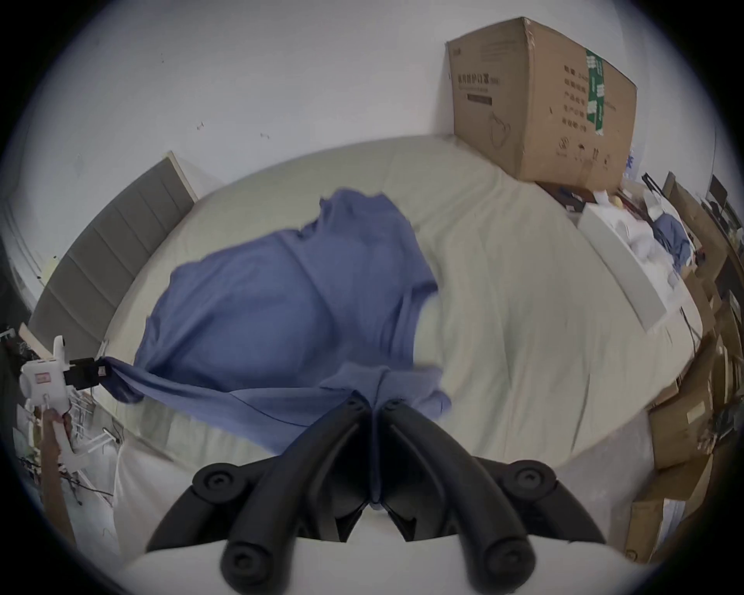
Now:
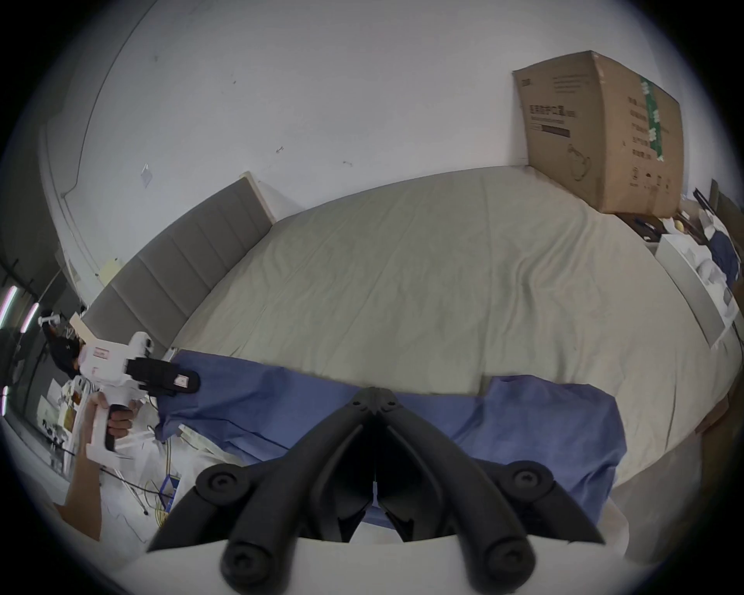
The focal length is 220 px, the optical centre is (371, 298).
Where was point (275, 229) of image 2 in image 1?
[196, 208]
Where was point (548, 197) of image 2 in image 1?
[461, 163]
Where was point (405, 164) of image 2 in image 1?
[322, 134]
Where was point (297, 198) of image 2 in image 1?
[217, 173]
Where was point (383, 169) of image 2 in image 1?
[301, 140]
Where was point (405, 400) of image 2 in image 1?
[253, 369]
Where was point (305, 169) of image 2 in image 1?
[225, 144]
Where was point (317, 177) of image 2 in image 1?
[236, 151]
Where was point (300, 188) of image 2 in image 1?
[219, 164]
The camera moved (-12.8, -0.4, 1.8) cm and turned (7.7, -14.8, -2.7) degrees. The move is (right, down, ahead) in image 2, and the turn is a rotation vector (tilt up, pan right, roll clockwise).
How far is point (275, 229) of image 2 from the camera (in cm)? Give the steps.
Match in image 1: (196, 208)
Lens distortion: too large to triangulate
Estimated depth ~ 110.8 cm
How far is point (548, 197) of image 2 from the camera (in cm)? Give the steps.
Match in image 1: (461, 163)
Lens distortion: too large to triangulate
Estimated depth ~ 50.3 cm
